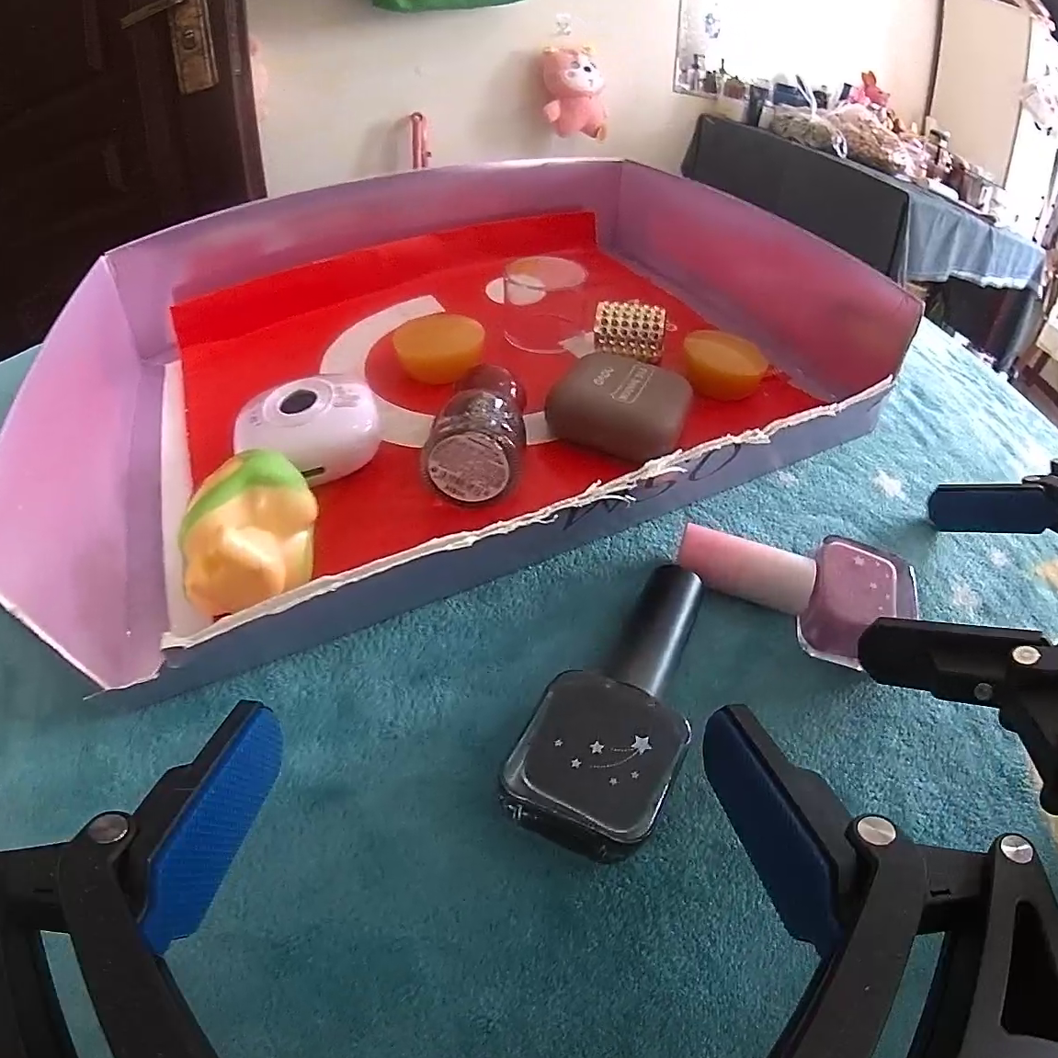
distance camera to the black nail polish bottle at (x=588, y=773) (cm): 10.5
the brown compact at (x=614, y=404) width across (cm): 4.5
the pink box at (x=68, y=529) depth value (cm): 12.8
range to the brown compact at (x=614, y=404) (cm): 18.1
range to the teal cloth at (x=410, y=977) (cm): 9.2
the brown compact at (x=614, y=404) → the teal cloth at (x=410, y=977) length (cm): 17.3
